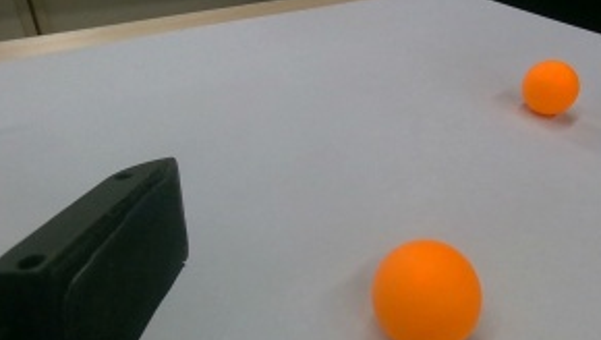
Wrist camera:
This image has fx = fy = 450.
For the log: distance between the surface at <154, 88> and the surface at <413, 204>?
approximately 203 mm

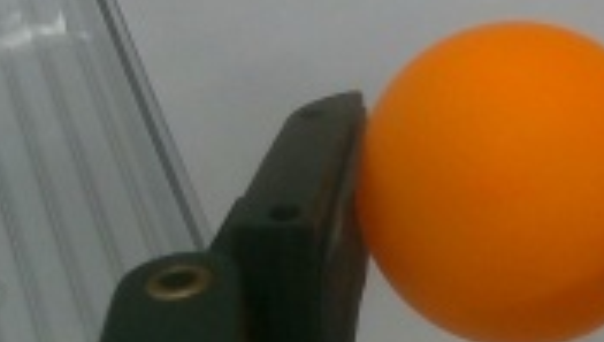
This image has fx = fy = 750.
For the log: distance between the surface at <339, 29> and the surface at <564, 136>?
approximately 184 mm

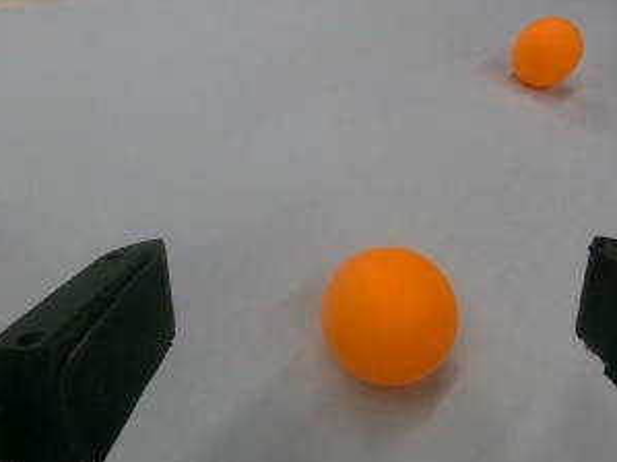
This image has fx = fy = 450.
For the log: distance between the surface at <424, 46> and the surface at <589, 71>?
approximately 116 mm

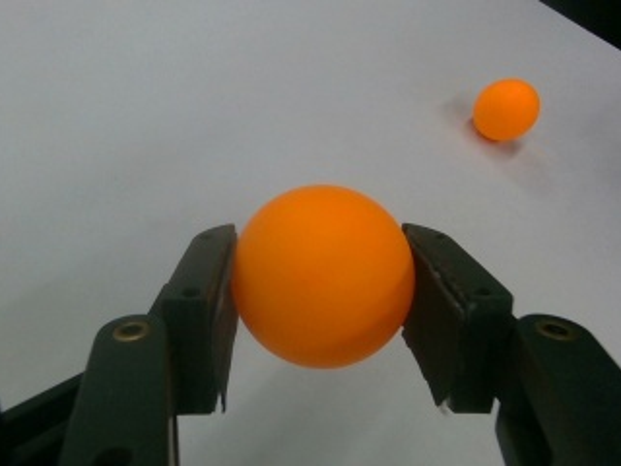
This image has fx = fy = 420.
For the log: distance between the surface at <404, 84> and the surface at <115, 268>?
approximately 241 mm

